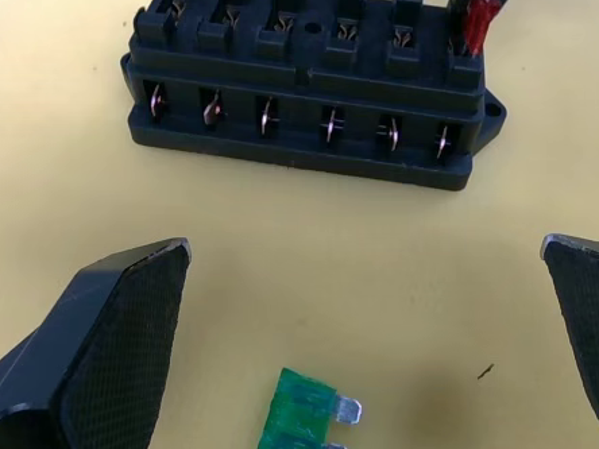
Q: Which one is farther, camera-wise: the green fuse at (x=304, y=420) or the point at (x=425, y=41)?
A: the point at (x=425, y=41)
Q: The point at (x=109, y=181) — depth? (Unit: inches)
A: 5.7 in
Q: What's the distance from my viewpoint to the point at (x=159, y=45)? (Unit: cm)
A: 13.3 cm
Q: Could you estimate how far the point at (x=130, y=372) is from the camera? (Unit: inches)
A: 2.9 in
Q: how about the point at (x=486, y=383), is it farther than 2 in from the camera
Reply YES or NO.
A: YES
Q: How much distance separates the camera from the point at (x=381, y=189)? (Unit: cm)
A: 14.3 cm
